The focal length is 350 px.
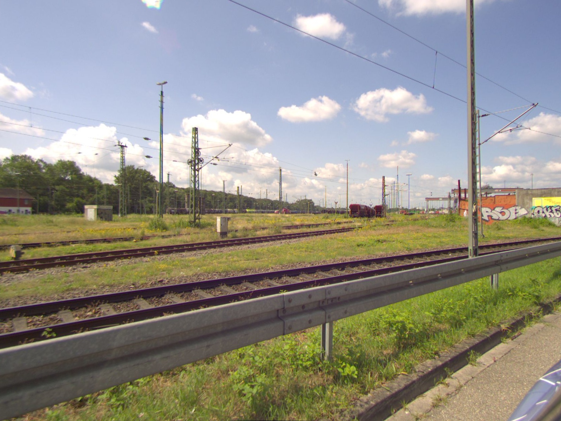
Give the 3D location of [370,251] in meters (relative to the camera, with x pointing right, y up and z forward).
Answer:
(3.59, -1.56, 14.01)

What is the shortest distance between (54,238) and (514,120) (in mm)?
27168

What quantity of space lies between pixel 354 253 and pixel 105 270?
875 centimetres

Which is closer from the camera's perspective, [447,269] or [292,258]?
[447,269]

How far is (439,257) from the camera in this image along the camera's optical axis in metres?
13.6

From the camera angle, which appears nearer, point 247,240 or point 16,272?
point 16,272

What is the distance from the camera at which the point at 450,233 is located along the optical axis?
76.8 feet

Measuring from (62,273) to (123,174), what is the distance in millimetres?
51999

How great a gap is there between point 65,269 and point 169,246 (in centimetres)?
595

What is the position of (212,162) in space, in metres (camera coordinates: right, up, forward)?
(-6.50, 4.34, 32.89)

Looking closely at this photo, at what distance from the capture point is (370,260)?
11573mm

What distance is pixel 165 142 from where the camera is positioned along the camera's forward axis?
92.5 ft

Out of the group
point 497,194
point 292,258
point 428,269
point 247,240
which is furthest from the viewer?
point 497,194

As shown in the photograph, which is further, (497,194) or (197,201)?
(497,194)

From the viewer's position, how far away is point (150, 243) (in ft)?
59.2

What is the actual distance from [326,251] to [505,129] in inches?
552

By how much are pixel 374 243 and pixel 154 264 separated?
32.8ft

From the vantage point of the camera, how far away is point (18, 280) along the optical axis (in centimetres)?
890

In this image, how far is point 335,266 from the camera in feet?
34.5

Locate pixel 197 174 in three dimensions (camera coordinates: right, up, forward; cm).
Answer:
(-765, 317, 3168)

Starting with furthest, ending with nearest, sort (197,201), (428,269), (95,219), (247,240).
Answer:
(95,219) > (197,201) > (247,240) > (428,269)

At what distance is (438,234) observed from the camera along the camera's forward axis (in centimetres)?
2235

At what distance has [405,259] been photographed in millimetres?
12637
